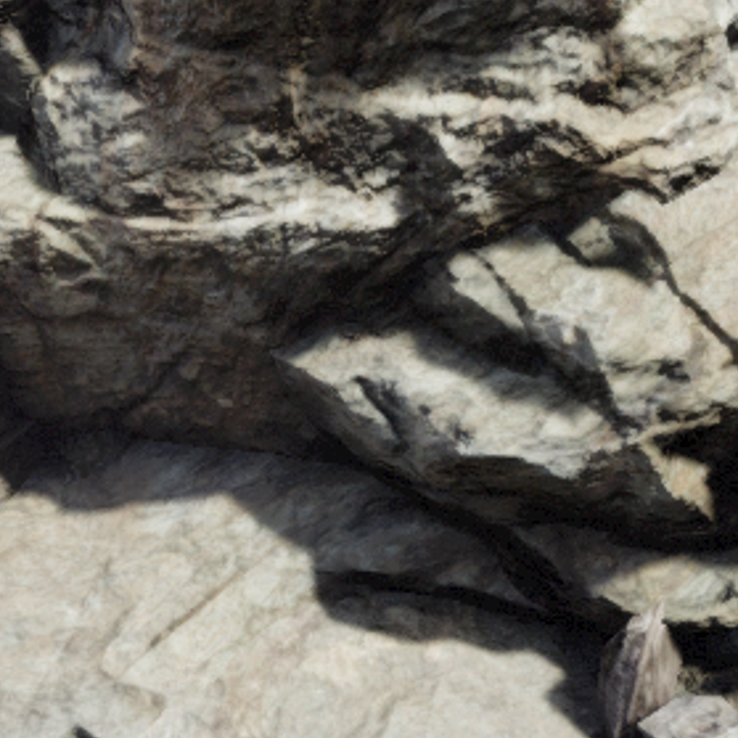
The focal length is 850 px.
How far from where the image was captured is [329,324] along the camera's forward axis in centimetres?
543

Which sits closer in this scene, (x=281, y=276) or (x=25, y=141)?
(x=281, y=276)

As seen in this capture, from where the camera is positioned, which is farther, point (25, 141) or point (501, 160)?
point (25, 141)

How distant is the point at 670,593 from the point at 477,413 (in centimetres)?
162

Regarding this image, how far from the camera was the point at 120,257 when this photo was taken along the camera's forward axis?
526cm

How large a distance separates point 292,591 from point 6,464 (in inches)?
97.6

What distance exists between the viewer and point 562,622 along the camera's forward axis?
5.61m

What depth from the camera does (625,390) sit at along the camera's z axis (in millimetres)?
4334

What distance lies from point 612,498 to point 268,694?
8.66 ft

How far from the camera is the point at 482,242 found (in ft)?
16.0

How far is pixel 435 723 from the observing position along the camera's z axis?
5.11 meters

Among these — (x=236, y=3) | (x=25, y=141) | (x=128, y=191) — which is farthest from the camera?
(x=25, y=141)

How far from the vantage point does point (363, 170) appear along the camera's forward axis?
4832 mm

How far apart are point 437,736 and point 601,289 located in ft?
9.42

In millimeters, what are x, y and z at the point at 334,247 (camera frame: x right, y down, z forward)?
(-181, -666, 4958)

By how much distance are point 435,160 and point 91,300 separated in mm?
2358

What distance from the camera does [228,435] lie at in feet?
20.8

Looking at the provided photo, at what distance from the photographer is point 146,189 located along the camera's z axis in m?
4.94

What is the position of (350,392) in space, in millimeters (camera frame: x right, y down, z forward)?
(-102, 170, 5250)

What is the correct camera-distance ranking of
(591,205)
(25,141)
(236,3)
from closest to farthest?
(236,3) < (591,205) < (25,141)

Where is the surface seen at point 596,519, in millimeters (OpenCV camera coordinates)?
(1419, 948, 5104)

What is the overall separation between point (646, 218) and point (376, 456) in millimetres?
2237

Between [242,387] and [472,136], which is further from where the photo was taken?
[242,387]
